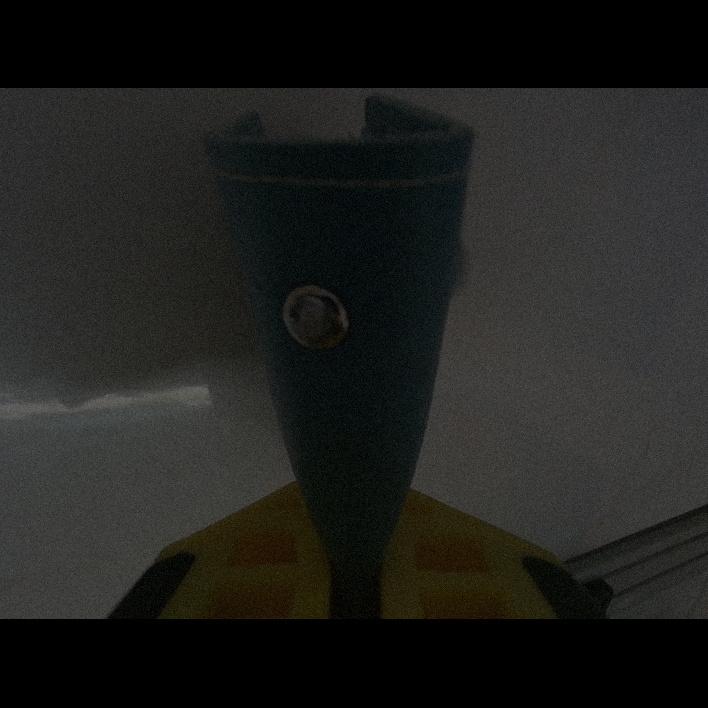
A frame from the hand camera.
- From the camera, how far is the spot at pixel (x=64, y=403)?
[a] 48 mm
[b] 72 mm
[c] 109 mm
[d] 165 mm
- [c]
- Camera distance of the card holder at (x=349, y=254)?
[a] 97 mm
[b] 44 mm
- [b]
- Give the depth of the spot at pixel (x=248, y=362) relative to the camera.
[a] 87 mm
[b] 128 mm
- [b]
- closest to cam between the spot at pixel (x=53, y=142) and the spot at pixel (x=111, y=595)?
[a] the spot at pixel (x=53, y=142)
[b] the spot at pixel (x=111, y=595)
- [a]
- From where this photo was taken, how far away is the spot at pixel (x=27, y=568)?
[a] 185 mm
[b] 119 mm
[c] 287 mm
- [b]
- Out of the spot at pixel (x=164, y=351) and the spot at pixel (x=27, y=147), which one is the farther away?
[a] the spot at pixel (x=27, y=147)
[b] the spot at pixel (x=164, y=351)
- [b]
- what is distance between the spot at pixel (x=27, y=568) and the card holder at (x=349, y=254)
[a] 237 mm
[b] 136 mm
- [b]
